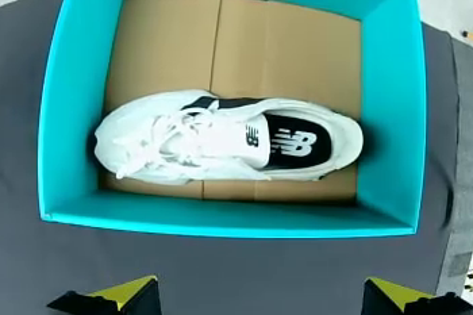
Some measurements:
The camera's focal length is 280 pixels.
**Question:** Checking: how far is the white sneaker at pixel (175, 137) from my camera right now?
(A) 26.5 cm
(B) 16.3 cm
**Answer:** (A)

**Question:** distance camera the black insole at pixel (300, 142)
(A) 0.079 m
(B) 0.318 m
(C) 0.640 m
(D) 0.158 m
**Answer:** (B)

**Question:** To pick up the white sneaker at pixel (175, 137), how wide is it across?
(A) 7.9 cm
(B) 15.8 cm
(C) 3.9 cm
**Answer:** (A)

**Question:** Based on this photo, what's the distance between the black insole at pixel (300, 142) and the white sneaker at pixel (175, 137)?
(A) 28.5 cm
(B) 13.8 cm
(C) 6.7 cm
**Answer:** (B)

